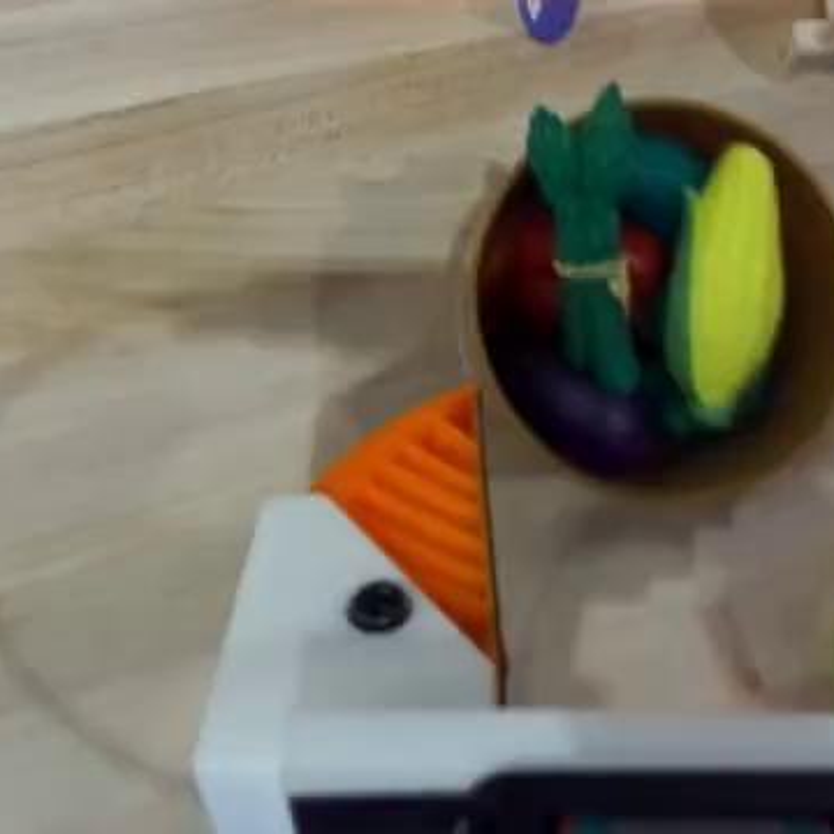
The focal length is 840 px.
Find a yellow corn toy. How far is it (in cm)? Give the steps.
Pixel: (728, 279)
Opposite edges: (713, 427), (744, 141)
Apparent span = sqrt((744 - 713)**2 + (427 - 141)**2) = 288 px
Real span ~ 10.4 cm
Distance = focal length * real span / apparent span = 840 * 10.4 / 288 = 30.3 cm
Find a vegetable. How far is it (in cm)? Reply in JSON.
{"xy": [589, 242], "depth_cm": 30.6}
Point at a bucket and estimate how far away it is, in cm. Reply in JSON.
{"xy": [809, 394], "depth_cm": 31.4}
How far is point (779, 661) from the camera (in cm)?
38.5
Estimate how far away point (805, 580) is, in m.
0.391
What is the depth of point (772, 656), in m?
0.385
